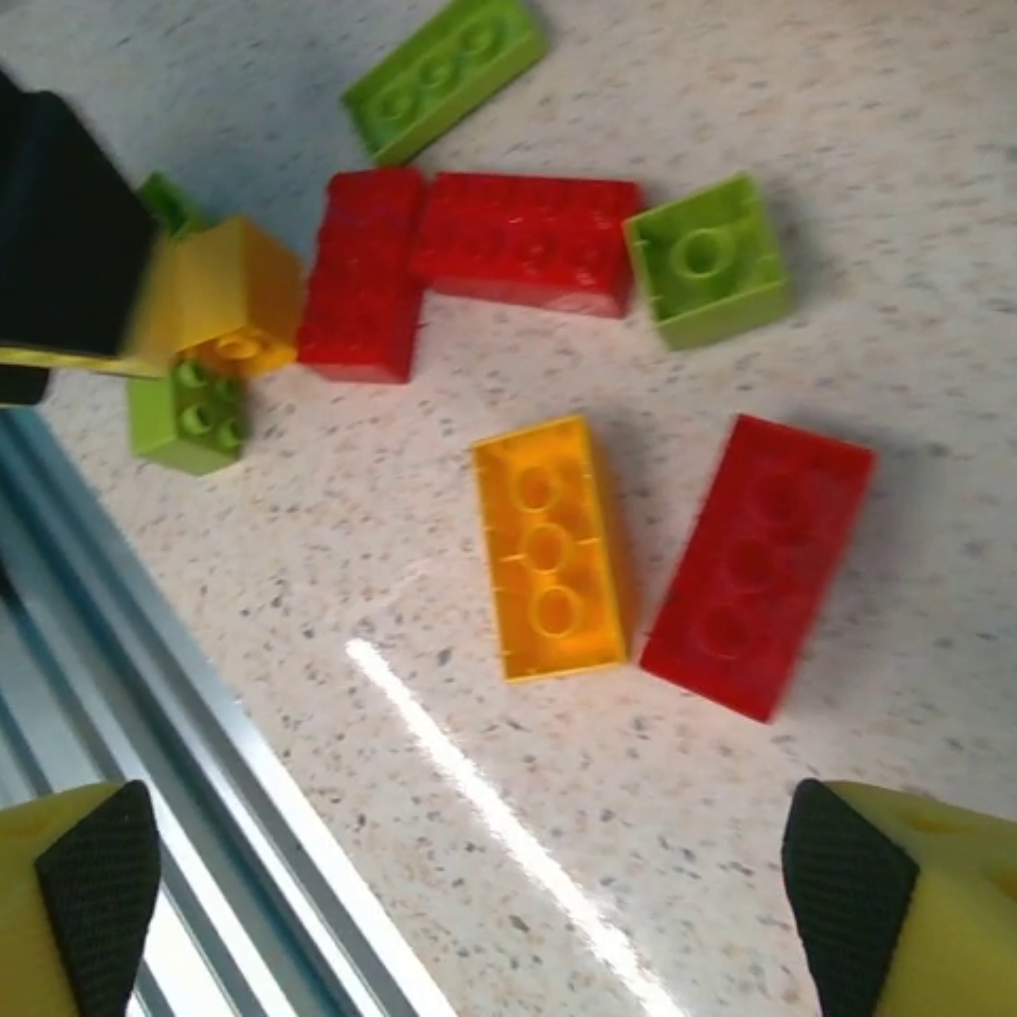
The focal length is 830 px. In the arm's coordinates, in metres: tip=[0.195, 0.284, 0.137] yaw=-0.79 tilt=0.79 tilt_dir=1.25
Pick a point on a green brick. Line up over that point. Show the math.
Green brick: at (712, 276)
Going straight down, the gripper lands at: (685, 760)
Error right in the picture ≈ 0.019 m
Error up in the picture ≈ 0.115 m
Picture right, in the arm's axes = (cos(yaw), sin(yaw)) = (cos(-0.79), sin(-0.79)) = (0.704, -0.710)
Picture up, in the arm's axes = (-sin(yaw), cos(yaw)) = (0.710, 0.704)
Move = error right * picture right + error up * picture up = 0.019 * (0.704, -0.710) + 0.115 * (0.710, 0.704) = (0.095, 0.067) m
New position = tip + move = (0.195, 0.284) + (0.095, 0.067) = (0.290, 0.351) m
Length of the move = sqrt(0.095^2 + 0.067^2) = 0.116 m
Lined up already (within 0.02 m)? 0.116 >= 0.02, so no
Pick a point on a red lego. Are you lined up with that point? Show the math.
Red lego: at (778, 518)
Going straight down, the gripper lands at: (685, 760)
Error right in the picture ≈ 0.028 m
Error up in the picture ≈ 0.054 m
Picture right, in the arm's axes = (cos(yaw), sin(yaw)) = (cos(-0.79), sin(-0.79)) = (0.704, -0.710)
Picture up, in the arm's axes = (-sin(yaw), cos(yaw)) = (0.710, 0.704)
Move = error right * picture right + error up * picture up = 0.028 * (0.704, -0.710) + 0.054 * (0.710, 0.704) = (0.058, 0.018) m
New position = tip + move = (0.195, 0.284) + (0.058, 0.018) = (0.253, 0.302) m
Length of the move = sqrt(0.058^2 + 0.018^2) = 0.061 m
Lined up (within 0.02 m)? 0.061 >= 0.02, so no
